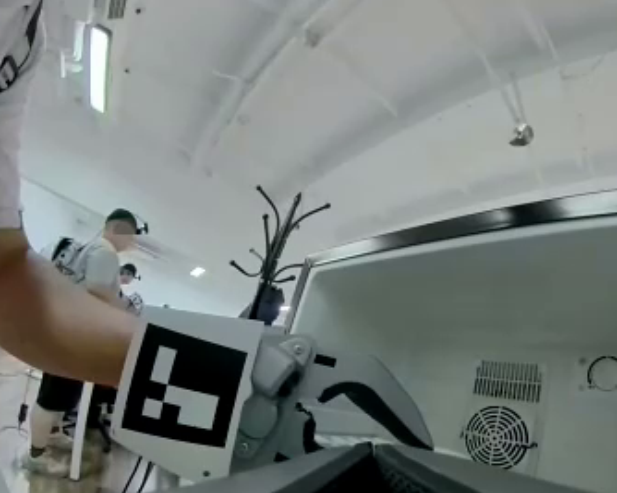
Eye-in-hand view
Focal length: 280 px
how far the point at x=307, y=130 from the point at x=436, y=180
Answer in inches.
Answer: Approximately 75.8in.
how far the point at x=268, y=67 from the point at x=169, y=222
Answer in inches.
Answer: Approximately 150.2in.
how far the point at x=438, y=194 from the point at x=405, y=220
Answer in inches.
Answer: Approximately 33.7in.
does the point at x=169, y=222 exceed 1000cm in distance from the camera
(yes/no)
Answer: no
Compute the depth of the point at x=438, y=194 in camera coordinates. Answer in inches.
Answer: Maybe 154.4in.
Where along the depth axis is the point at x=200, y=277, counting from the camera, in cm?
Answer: About 610.4cm.
